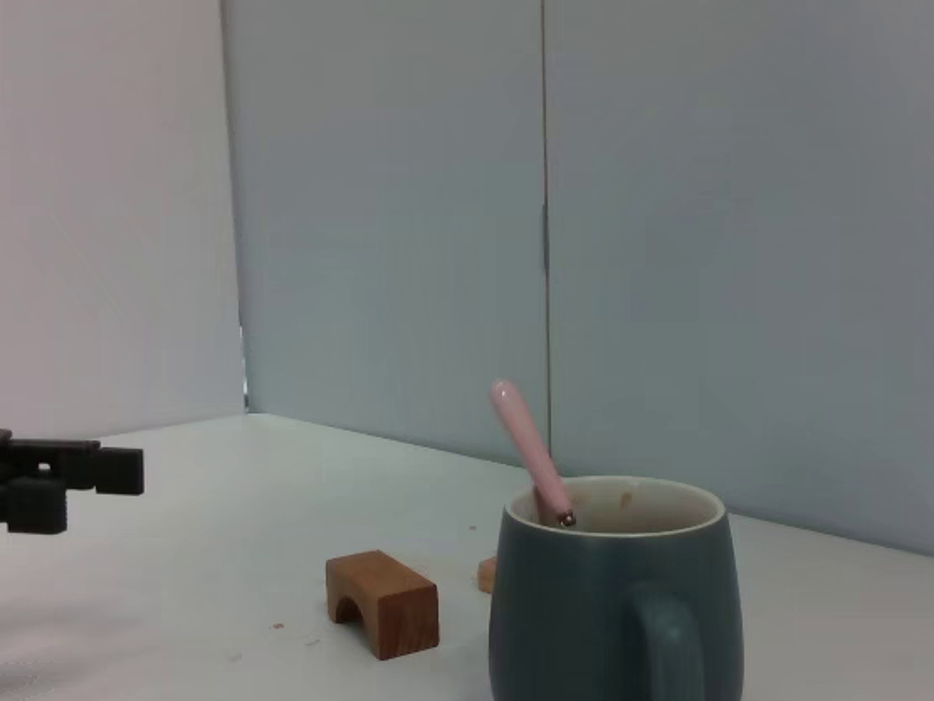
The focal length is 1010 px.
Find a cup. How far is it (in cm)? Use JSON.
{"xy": [610, 626], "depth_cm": 32.9}
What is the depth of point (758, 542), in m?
0.60
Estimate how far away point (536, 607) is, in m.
0.34
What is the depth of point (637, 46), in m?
0.64
